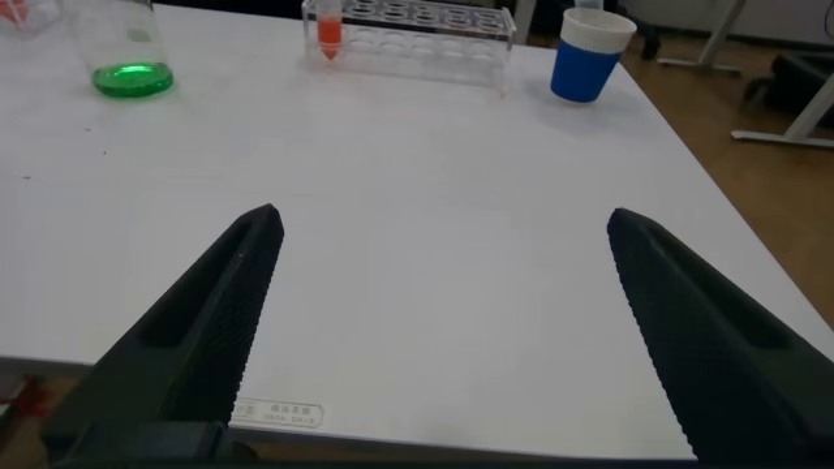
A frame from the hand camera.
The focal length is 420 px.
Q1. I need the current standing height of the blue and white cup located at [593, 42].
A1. 91mm

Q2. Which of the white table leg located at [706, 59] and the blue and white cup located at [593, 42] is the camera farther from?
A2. The white table leg

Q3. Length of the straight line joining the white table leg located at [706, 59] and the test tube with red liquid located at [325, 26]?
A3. 2983mm

